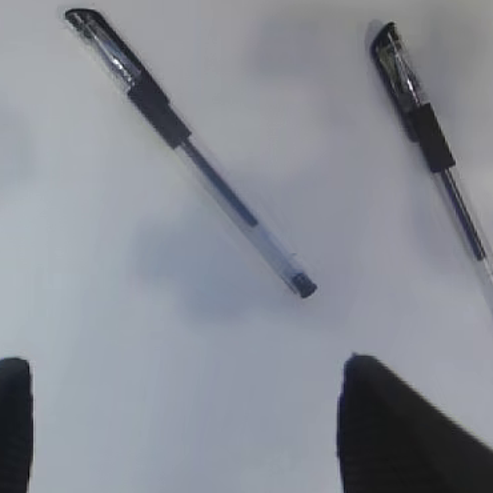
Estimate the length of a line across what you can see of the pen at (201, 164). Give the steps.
Real span: about 15.0 cm
Edges: (77, 8), (307, 297)
Apparent span = sqrt((307 - 77)^2 + (297 - 8)^2) = 369 px
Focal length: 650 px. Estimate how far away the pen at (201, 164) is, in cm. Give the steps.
Distance = focal length * real span / apparent span = 650 * 15.0 / 369 = 26.4 cm
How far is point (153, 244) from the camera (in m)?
0.27
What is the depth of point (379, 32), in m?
0.29
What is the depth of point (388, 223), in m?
0.29
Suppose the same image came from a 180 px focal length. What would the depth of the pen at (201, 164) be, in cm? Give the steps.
Distance = focal length * real span / apparent span = 180 * 15.0 / 369 = 7.3 cm
